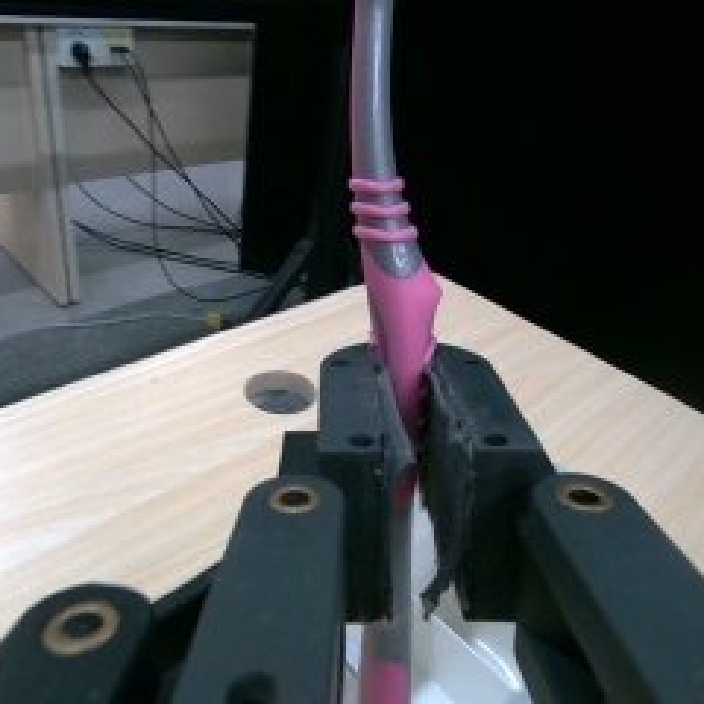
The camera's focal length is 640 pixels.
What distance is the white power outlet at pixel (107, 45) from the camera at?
134.3 centimetres
